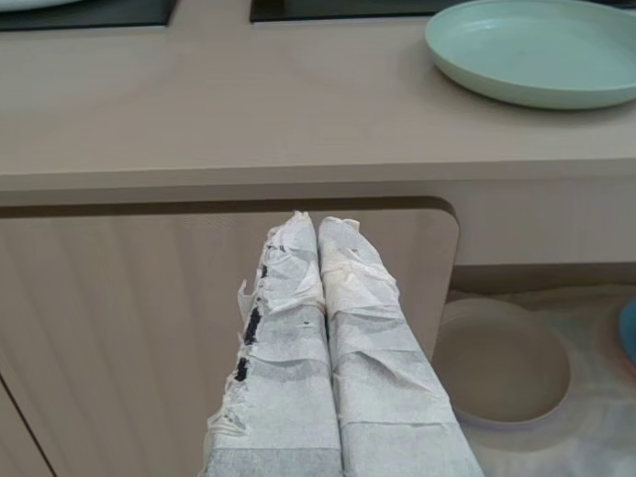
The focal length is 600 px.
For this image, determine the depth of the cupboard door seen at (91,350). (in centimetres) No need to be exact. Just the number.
51
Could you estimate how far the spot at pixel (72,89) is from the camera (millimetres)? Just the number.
505
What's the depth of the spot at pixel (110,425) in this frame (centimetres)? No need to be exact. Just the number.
57
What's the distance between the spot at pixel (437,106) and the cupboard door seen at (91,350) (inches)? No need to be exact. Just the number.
14
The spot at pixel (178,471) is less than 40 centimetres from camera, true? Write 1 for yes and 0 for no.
0
